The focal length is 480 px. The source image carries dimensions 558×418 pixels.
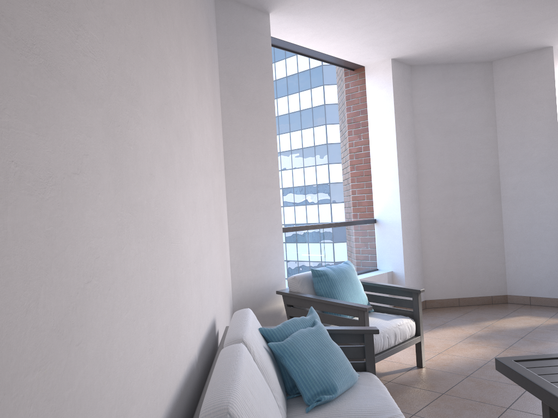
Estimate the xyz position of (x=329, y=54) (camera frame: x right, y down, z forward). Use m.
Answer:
(0.55, -1.65, 5.17)

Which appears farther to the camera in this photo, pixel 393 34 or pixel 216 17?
pixel 393 34

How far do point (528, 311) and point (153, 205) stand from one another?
17.0 ft

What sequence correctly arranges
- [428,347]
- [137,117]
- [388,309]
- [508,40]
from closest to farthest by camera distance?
[137,117], [388,309], [428,347], [508,40]

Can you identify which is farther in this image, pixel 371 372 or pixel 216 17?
pixel 216 17

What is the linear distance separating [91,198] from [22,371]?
33 centimetres

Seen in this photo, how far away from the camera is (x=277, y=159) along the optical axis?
4006mm

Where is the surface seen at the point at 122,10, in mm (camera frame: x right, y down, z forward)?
(-347, -441, 1071)

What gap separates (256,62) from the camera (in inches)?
153

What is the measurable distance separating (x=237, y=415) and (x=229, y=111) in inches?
108

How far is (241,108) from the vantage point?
3.74m

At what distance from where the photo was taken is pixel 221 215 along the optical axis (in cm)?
312

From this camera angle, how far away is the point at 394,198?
5470mm

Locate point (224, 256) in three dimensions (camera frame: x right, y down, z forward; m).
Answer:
(-0.36, 0.31, 3.14)

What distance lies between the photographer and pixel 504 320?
194 inches

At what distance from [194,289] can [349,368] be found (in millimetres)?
868

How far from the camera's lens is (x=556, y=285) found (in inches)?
213

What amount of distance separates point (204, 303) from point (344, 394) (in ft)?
2.42

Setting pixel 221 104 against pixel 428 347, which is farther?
pixel 428 347

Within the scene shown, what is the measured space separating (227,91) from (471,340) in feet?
9.91

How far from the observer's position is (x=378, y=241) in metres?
5.63

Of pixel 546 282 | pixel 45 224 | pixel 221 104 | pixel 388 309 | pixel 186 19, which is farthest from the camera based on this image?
pixel 546 282

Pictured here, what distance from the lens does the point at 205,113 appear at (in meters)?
2.57
